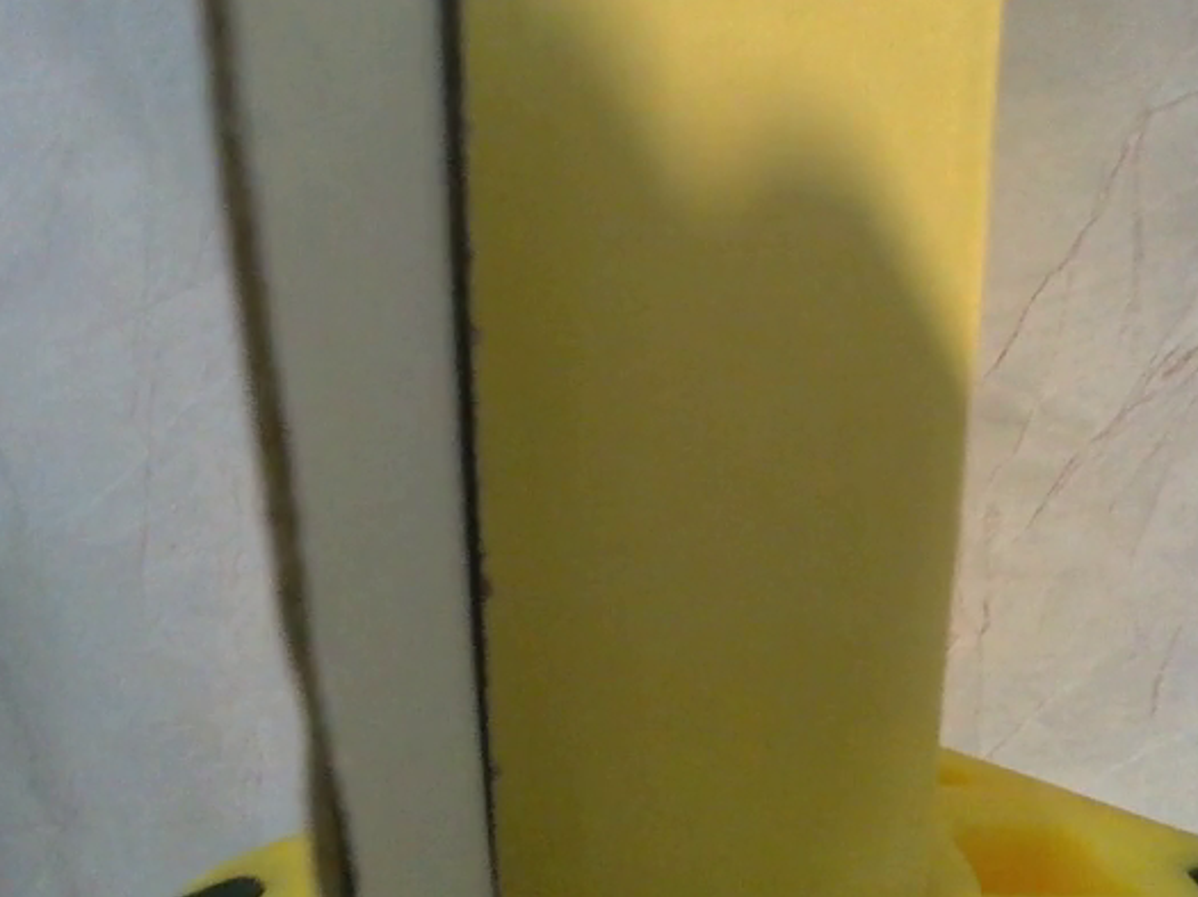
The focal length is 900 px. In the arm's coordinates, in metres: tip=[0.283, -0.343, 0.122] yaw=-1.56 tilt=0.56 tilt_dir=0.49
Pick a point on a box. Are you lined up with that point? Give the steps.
Box: pixel (726, 464)
Going straight down, the gripper lands at: (720, 782)
Offset right in the picture: about 0.010 m
Offset up in the picture: about 0.033 m
Picture right, in the arm's axes = (cos(yaw), sin(yaw)) = (cos(-1.56), sin(-1.56)) = (0.011, -1.000)
Picture up, in the arm's axes = (-sin(yaw), cos(yaw)) = (1.000, 0.011)
Move = offset right * picture right + offset up * picture up = 0.010 * (0.011, -1.000) + 0.033 * (1.000, 0.011) = (0.033, -0.010) m
Goal = tip + move = (0.283, -0.343) + (0.033, -0.010) = (0.316, -0.353) m
Length of the move = sqrt(0.033^2 + (-0.010)^2) = 0.034 m
Lined up (within 0.02 m)? 0.034 >= 0.02, so no
